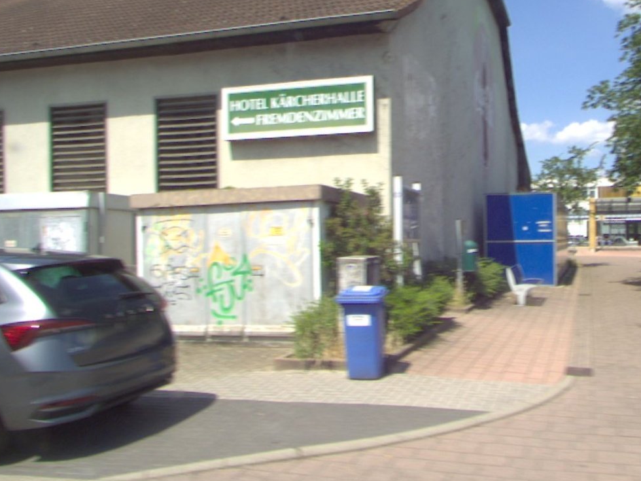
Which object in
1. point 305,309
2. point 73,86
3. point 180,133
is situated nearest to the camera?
point 305,309

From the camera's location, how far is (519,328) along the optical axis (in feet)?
33.6

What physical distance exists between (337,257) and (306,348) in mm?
1853

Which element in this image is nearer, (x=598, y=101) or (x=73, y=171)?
(x=73, y=171)

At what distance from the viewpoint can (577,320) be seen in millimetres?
11224

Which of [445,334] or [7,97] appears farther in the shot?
[7,97]

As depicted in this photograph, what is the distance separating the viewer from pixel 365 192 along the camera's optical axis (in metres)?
9.29

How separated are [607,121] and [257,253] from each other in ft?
46.1

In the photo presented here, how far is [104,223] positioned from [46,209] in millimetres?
909

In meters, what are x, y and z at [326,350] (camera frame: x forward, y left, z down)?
(7.35, -0.08, 1.20)

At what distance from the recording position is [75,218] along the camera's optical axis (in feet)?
34.3

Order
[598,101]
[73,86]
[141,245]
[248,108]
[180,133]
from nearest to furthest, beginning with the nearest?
[141,245] → [248,108] → [180,133] → [73,86] → [598,101]

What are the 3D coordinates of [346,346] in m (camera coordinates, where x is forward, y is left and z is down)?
(7.38, -0.32, 1.17)

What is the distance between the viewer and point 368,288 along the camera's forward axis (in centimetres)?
676

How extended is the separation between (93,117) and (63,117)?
0.67m

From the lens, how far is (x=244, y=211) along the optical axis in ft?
30.8

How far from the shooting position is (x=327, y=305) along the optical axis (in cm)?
765

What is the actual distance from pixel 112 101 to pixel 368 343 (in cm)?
858

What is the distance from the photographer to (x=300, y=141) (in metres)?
11.5

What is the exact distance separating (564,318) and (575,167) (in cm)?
1855

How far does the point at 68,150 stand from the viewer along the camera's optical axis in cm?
1349

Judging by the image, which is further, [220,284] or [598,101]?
[598,101]

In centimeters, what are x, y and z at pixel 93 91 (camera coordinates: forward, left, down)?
(1318, 432, -276)
